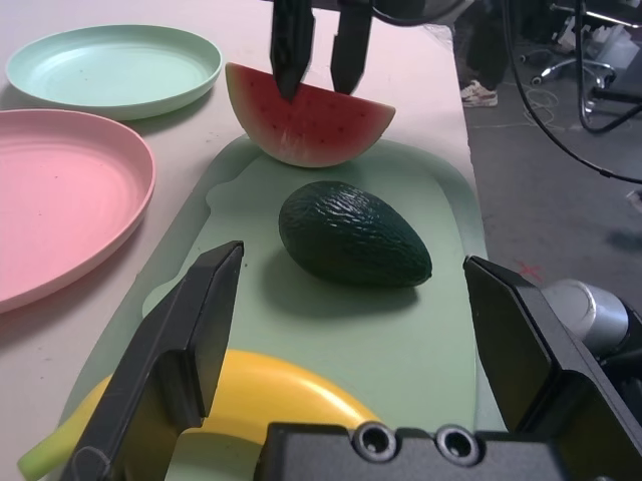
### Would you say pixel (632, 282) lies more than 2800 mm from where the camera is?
nope

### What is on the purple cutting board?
The board is actually green, and it has what looks like an avocado and other toy fruit on it.

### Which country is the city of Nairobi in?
Nairobi is in Kenya.

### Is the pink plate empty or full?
The pink plate is empty.

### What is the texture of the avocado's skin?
Bumpy and wrinkled

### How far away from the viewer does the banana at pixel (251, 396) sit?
about 165 mm

